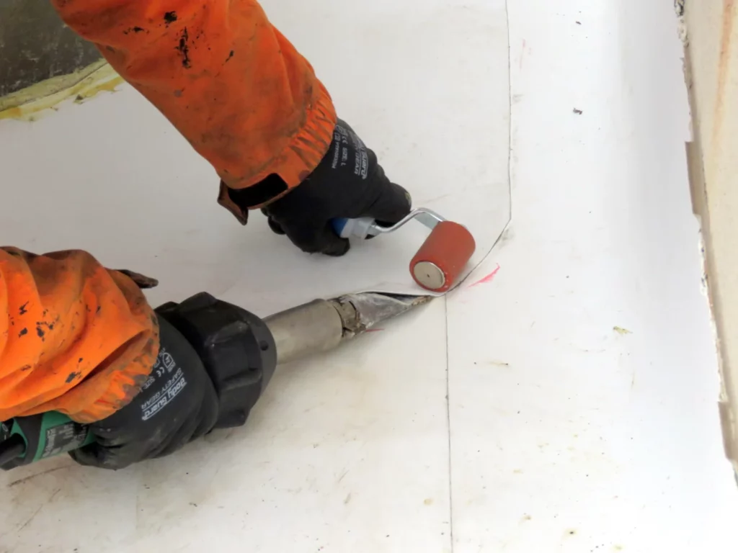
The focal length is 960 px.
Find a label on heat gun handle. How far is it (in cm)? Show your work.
Pixel: (63, 438)
Edge pixels: (38, 456), (89, 427)
Span in pixels = √((89 − 38)² + (456 − 427)²) = 59 px
Real span ≈ 3.8 cm
Distance = focal length × real span ÷ span in pixels = 960 × 3.8 ÷ 59 = 61.8 cm
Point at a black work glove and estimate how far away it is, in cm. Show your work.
Pixel: (336, 196)
Edge pixels: (274, 230), (383, 171)
Span in pixels = √((383 − 274)² + (230 − 171)²) = 124 px
Real span ≈ 9.4 cm
Distance = focal length × real span ÷ span in pixels = 960 × 9.4 ÷ 124 = 72.8 cm
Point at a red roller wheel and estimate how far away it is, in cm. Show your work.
Pixel: (442, 256)
Edge pixels: (422, 286), (463, 226)
Span in pixels = √((463 − 422)² + (286 − 226)²) = 73 px
Real span ≈ 5.5 cm
Distance = focal length × real span ÷ span in pixels = 960 × 5.5 ÷ 73 = 72.3 cm
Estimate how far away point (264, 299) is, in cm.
78.9
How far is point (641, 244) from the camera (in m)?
0.73
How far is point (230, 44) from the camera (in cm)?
63.2
